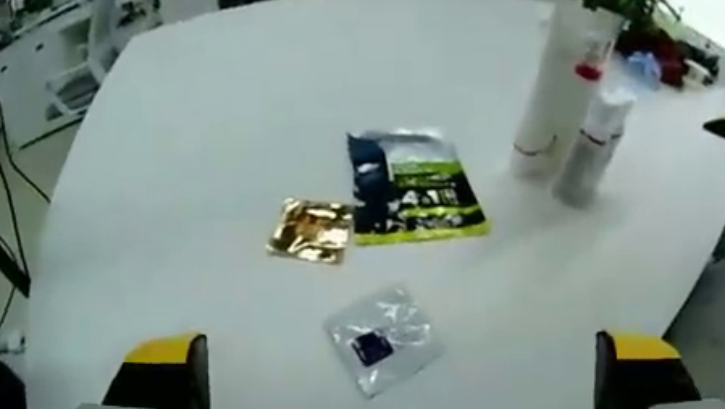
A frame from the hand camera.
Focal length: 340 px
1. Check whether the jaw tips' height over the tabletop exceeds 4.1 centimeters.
Yes
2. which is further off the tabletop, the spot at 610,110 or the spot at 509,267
The spot at 610,110
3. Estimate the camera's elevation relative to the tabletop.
22.2 centimeters
